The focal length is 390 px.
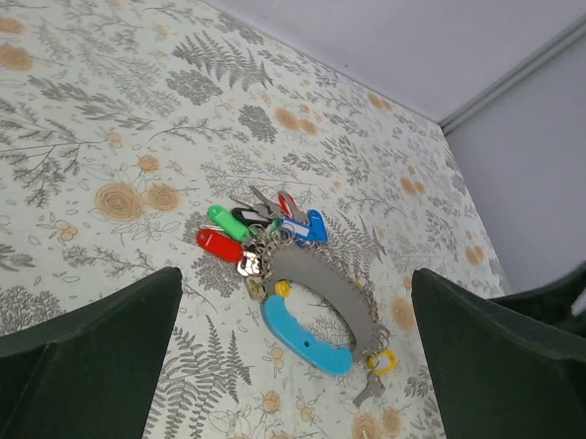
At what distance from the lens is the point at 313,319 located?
0.41 metres

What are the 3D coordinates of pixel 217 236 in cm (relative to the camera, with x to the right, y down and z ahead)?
(-7.2, 1.6, 37.2)

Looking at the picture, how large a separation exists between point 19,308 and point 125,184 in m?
0.13

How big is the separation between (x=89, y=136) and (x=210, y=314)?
19.4 centimetres

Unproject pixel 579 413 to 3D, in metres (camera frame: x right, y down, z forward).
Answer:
(0.047, 0.032, 0.060)

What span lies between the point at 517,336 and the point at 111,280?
11.53 inches

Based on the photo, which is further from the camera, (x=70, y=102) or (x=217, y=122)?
(x=217, y=122)

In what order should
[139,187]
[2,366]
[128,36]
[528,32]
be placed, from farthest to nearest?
[528,32]
[128,36]
[139,187]
[2,366]

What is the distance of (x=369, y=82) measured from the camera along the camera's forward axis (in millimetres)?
802

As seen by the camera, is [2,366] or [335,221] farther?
[335,221]

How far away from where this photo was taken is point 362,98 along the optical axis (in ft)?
2.41

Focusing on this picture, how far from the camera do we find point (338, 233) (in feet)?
1.63

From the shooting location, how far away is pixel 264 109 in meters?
0.53

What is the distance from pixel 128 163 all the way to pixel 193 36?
24.1cm

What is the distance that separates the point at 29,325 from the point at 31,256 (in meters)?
0.05

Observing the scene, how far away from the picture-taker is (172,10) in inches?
20.25

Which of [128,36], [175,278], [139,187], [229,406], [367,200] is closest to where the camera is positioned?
[175,278]

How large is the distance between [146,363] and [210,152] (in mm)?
338

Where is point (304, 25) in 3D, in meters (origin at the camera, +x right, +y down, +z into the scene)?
(0.021, -0.333, 0.662)

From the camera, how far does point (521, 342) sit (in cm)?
7.7

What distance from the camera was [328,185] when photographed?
21.06 inches

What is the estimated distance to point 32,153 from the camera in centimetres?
31.4

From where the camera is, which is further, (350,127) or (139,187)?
(350,127)
